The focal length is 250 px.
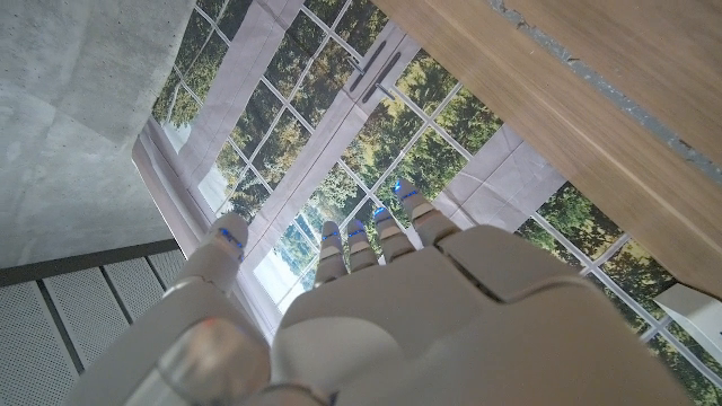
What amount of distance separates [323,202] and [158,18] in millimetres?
765

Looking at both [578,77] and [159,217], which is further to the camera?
[159,217]

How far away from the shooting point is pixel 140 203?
4.066 feet

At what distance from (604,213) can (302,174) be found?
636 mm

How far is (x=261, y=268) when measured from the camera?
2.383 ft

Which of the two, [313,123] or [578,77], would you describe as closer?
[578,77]

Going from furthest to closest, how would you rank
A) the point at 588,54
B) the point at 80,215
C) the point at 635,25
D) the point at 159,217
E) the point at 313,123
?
1. the point at 159,217
2. the point at 80,215
3. the point at 313,123
4. the point at 588,54
5. the point at 635,25

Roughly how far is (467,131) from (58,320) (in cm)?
162.1

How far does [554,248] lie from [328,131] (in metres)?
0.537

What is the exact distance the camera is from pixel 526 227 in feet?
1.623

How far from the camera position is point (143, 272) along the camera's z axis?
4.451ft

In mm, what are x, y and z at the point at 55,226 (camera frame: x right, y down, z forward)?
(-1218, 64, 1030)

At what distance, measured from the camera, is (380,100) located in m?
0.588

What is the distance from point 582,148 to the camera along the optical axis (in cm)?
35.1

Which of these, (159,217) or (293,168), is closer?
(293,168)

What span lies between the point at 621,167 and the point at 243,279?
0.831 meters

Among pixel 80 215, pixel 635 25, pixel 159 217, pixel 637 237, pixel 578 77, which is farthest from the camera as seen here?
pixel 159 217

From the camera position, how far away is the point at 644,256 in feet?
1.450

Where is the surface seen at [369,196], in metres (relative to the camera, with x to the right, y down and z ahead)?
(0.034, -0.027, 0.605)

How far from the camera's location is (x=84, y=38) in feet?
2.337

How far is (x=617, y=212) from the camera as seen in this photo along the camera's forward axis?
41.5cm

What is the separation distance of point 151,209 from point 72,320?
51.3 centimetres

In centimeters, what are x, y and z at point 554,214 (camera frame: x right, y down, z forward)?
(37.9, 1.0, 48.1)
